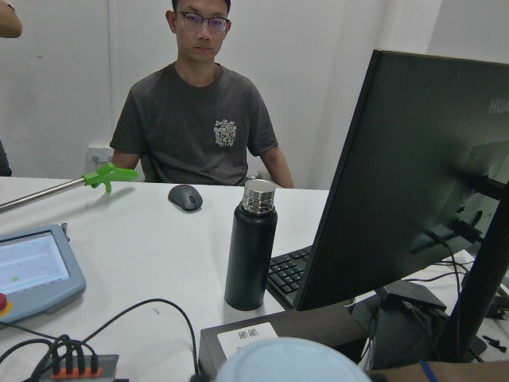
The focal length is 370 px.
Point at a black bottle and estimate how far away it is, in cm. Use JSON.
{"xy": [250, 247], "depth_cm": 57.7}
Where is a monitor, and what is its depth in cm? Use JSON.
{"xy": [421, 174], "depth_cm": 43.3}
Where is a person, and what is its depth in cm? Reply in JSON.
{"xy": [194, 120], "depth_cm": 122.9}
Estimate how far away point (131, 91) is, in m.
1.180
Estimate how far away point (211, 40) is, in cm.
109.4
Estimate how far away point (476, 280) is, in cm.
51.8
